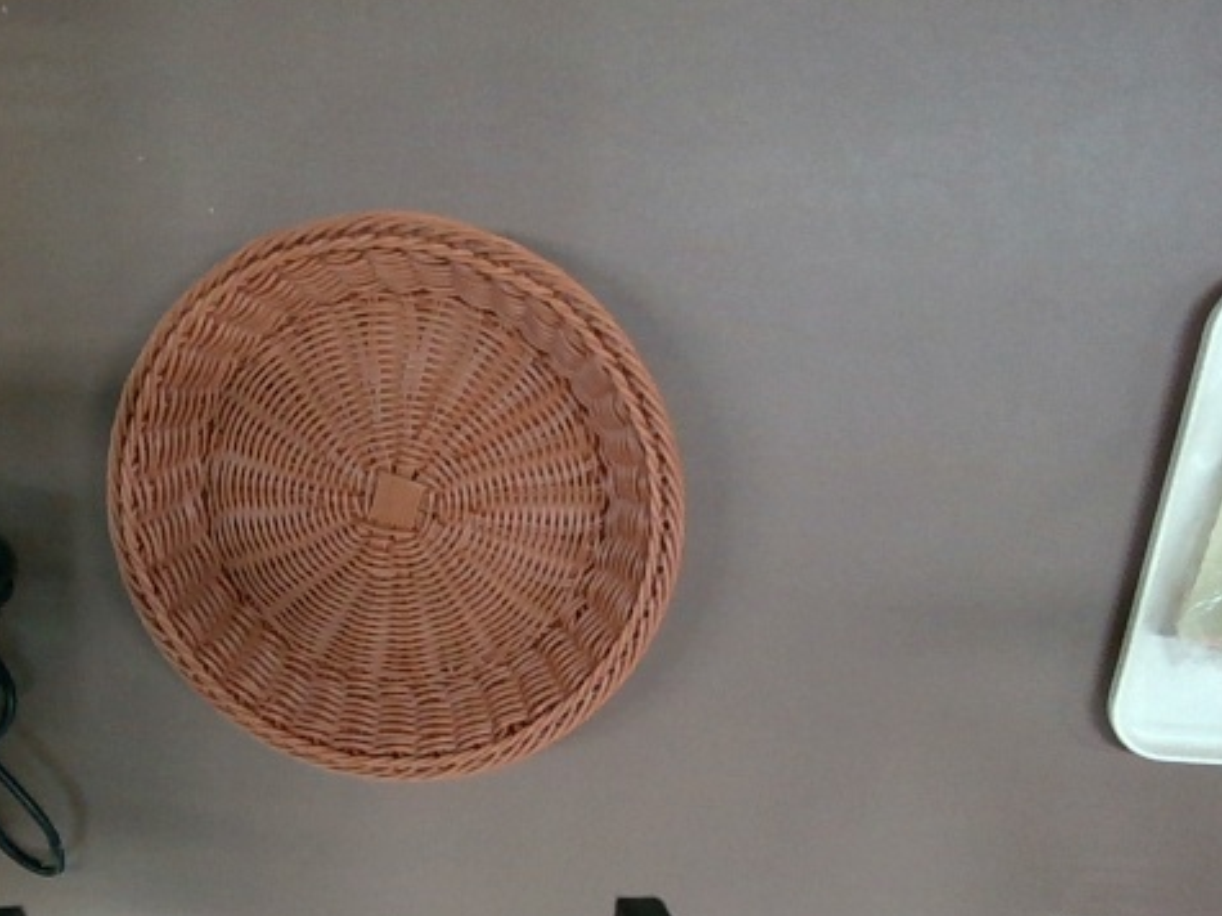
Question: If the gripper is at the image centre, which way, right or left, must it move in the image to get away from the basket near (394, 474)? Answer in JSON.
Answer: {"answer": "right"}

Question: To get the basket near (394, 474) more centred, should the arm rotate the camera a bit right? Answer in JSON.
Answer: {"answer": "no"}

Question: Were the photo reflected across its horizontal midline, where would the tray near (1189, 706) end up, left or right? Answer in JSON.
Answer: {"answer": "right"}

